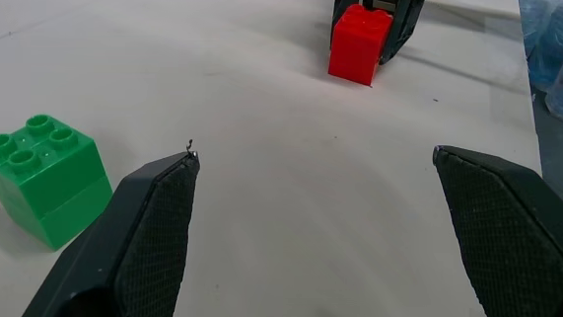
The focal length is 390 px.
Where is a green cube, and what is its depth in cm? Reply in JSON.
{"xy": [44, 172], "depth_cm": 14.2}
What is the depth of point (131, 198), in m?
0.071
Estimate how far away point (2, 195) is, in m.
0.154
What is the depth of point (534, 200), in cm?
6.8
